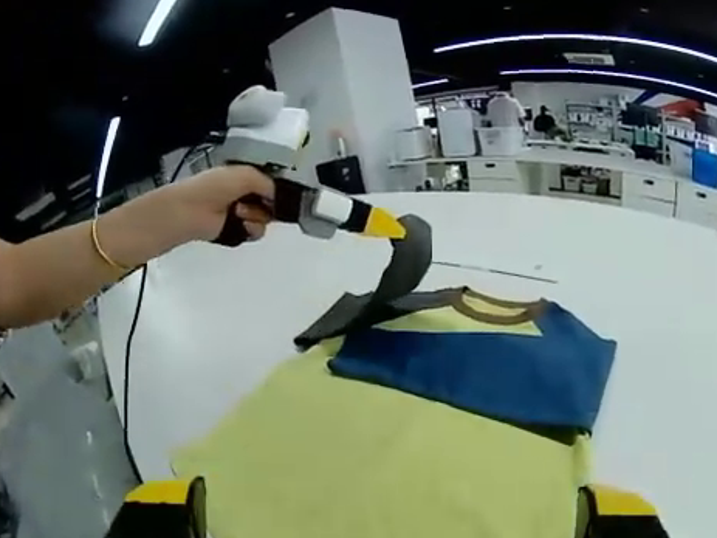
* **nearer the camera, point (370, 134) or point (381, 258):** Point (381, 258)
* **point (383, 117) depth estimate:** 115.0 in
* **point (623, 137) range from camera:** 155.9 in
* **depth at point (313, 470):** 9.6 in
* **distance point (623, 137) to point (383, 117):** 174.8 in
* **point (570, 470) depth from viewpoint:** 6.9 in
